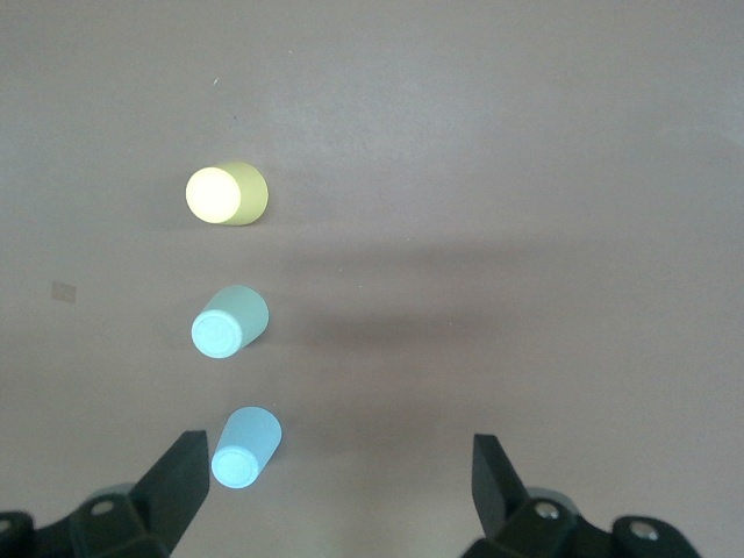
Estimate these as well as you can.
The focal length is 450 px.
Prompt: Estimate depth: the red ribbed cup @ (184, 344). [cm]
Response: No red ribbed cup in view, so I can't say.

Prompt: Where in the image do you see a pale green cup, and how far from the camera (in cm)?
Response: (229, 321), 48.1 cm

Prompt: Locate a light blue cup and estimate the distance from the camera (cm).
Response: (247, 445), 52.8 cm

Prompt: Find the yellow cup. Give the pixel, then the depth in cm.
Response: (227, 195), 45.6 cm

